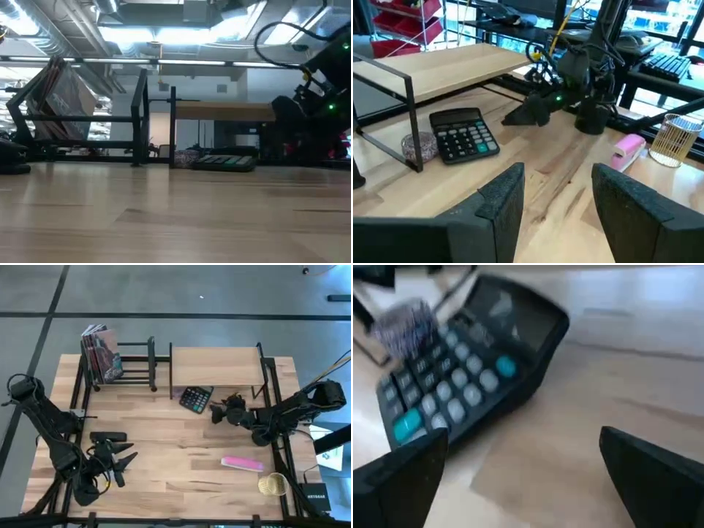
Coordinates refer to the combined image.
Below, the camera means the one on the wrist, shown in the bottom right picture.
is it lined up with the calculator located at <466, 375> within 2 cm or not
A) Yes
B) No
B
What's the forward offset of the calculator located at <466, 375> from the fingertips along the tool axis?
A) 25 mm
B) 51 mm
B
